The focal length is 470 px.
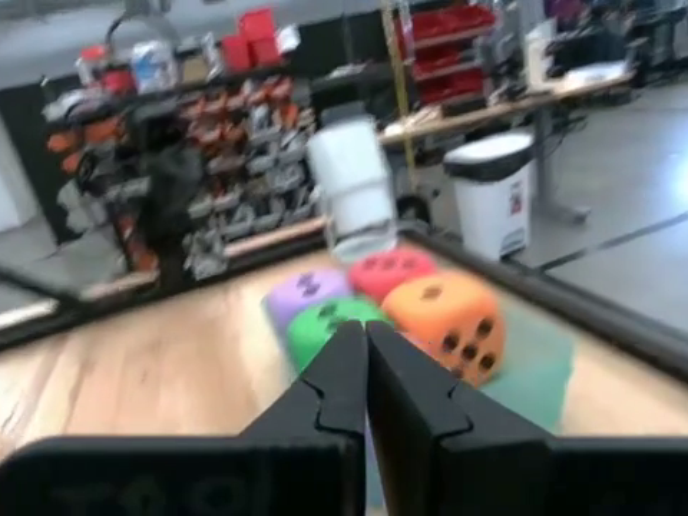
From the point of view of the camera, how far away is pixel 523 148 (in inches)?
89.14

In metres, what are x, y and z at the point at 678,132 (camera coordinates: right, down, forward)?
(2.597, -0.975, 3.767)

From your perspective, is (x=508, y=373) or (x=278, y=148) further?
(x=278, y=148)

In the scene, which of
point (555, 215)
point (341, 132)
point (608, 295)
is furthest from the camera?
point (555, 215)

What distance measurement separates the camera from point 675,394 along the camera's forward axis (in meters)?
0.348

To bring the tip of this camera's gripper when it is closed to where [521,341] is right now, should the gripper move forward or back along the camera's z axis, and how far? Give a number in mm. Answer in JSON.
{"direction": "forward", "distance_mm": 301}

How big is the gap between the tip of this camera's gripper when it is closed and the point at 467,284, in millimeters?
301

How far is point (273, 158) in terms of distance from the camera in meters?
2.322

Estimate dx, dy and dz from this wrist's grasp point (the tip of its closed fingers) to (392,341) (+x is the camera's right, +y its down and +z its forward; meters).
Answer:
(0.005, -0.004, -0.017)

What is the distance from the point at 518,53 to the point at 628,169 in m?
1.147

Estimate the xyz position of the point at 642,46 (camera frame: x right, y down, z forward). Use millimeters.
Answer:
(3044, -2161, 4940)

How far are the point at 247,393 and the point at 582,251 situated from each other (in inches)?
88.38

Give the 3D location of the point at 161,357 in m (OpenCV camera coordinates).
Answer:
(-0.222, 0.121, 0.552)

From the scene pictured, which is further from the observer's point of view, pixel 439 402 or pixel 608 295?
pixel 608 295

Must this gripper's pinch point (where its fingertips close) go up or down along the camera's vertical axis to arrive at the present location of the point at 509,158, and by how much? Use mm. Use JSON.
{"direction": "up", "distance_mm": 487}

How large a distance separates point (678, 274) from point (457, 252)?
1.816 metres

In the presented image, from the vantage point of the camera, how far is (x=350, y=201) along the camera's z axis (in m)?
0.664

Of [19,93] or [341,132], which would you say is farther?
[19,93]

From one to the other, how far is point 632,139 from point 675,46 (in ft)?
6.611

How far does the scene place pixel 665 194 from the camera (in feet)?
8.973

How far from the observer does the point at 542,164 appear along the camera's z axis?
2.851m

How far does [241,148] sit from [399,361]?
2.363 m

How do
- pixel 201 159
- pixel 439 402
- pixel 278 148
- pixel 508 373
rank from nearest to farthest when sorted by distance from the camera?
pixel 439 402 → pixel 508 373 → pixel 201 159 → pixel 278 148

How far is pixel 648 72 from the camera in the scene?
16.868 ft

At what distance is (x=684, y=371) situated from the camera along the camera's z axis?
0.354 m

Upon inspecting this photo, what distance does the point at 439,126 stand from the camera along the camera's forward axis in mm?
2434

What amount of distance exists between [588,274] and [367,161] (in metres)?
1.801
